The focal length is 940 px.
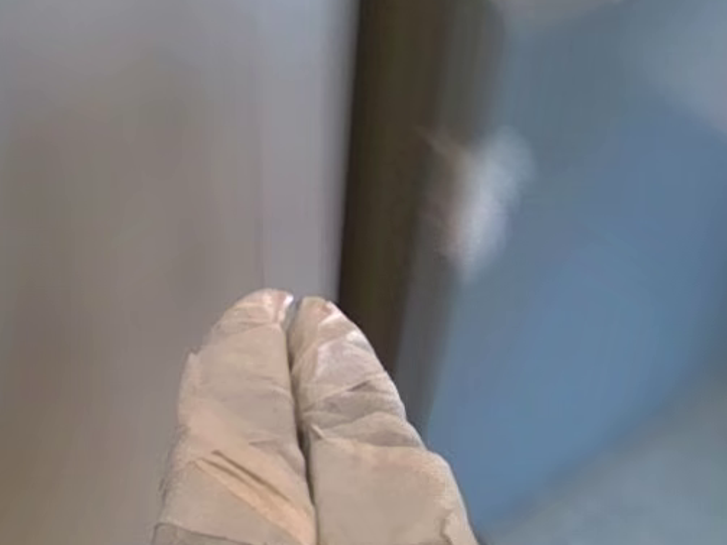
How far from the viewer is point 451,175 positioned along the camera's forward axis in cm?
59.4

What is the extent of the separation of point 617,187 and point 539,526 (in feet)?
1.889

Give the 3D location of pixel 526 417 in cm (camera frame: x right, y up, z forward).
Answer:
(15.5, -14.4, 96.9)

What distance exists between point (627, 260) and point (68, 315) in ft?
1.634

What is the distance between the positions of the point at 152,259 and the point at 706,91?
41.6cm

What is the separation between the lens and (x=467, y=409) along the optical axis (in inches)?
33.30

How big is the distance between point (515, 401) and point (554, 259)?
202 mm

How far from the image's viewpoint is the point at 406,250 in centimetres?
66.8

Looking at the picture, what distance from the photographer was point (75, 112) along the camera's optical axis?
0.457 metres

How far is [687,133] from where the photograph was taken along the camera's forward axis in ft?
2.491

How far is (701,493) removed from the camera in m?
1.225

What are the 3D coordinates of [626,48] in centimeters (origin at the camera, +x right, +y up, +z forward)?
(15.1, 13.1, 62.0)

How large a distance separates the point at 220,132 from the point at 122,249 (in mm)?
87

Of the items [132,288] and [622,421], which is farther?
[622,421]

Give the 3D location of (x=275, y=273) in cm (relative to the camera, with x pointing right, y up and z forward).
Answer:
(-6.5, -0.1, 67.0)

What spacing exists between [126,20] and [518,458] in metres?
0.727

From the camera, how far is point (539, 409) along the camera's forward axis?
98.1 centimetres

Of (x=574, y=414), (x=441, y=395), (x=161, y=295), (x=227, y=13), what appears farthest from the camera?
(x=574, y=414)

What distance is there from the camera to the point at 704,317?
3.683ft

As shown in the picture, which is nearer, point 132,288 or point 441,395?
point 132,288

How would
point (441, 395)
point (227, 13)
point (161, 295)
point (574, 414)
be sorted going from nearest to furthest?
point (227, 13) → point (161, 295) → point (441, 395) → point (574, 414)

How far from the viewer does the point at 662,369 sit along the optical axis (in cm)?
116.1
